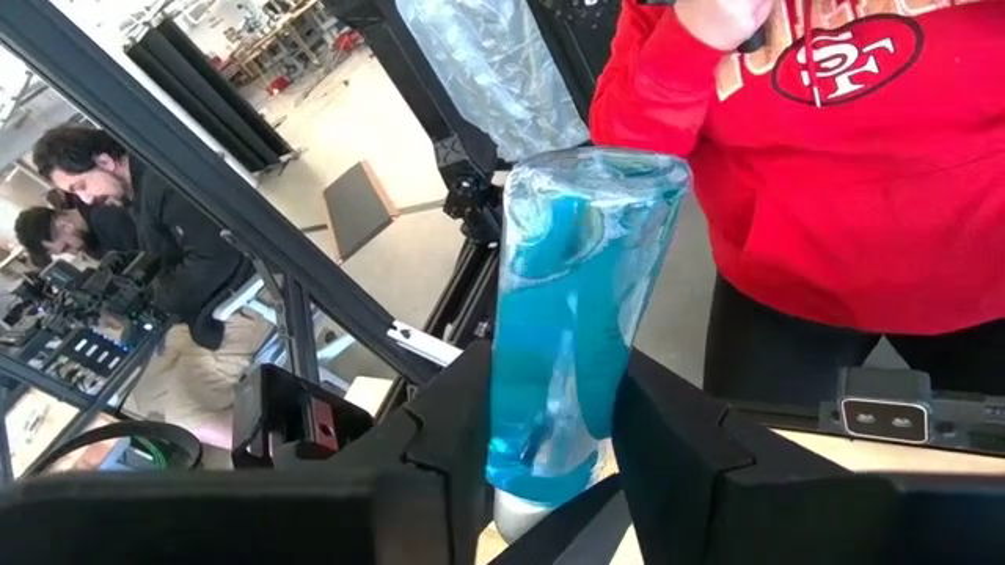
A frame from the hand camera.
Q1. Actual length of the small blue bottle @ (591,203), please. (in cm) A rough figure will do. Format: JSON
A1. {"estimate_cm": 7}

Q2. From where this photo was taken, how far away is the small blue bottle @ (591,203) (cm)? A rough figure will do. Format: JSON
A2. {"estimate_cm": 8}

